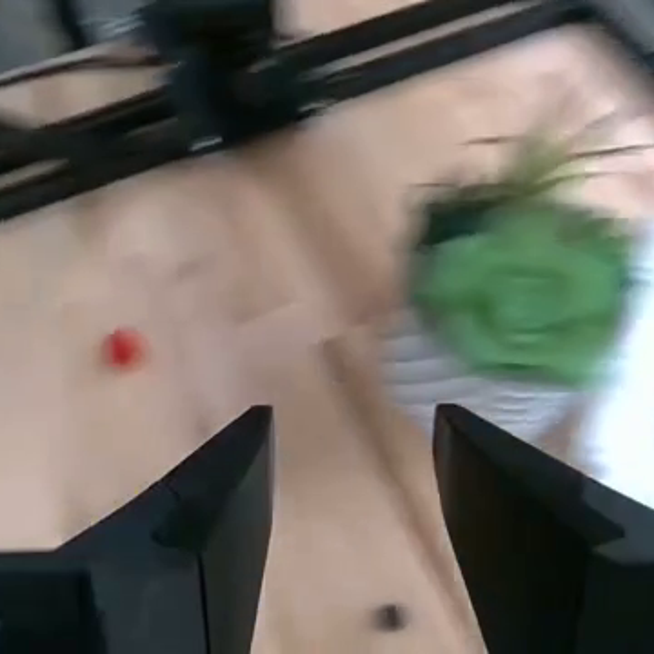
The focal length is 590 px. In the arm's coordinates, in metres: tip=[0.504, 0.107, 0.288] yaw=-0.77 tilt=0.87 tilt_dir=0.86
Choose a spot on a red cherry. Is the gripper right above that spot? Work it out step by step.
Red cherry: pixel (122, 346)
Where the gripper would land: (359, 586)
Error right in the image ≈ -0.167 m
Error up in the image ≈ 0.162 m
Image right, in the arm's axes = (cos(yaw), sin(yaw)) = (cos(-0.77), sin(-0.77)) = (0.718, -0.696)
Image up, in the arm's axes = (-sin(yaw), cos(yaw)) = (0.696, 0.718)
Move = error right × image right + error up × image up = -0.167 × (0.718, -0.696) + 0.162 × (0.696, 0.718) = (-0.007, 0.233) m
Goal = tip + move = (0.504, 0.107) + (-0.007, 0.233) = (0.497, 0.340) m
Length of the move = √((-0.007)² + 0.233²) = 0.233 m
Lined up (within 0.02 m)? 0.233 ≥ 0.02, so no
